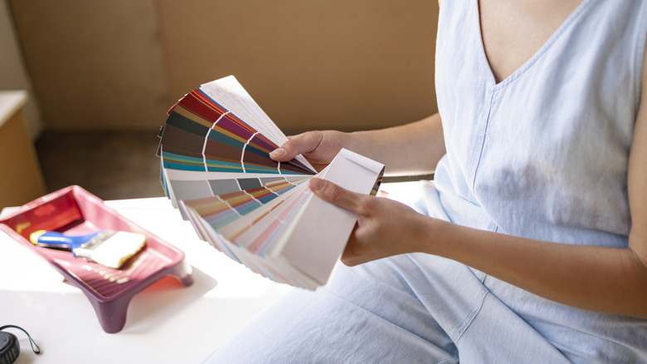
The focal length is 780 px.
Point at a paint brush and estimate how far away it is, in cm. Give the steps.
Pixel: (94, 245)
Edge pixels: (29, 238), (143, 247)
Size in the image = sqrt((143 - 29)^2 + (247 - 238)^2) = 114 px
Actual size ≈ 17.2 cm
Depth = focal length * actual size / size in the image = 780 * 17.2 / 114 = 117.7 cm
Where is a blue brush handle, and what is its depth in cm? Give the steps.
Pixel: (64, 240)
Edge pixels: (36, 240), (98, 233)
Size in the image = sqrt((98 - 36)^2 + (240 - 233)^2) = 62 px
Actual size ≈ 9.4 cm
Depth = focal length * actual size / size in the image = 780 * 9.4 / 62 = 118.3 cm
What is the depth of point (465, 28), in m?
1.00
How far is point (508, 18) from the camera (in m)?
0.96
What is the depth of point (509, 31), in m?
0.96
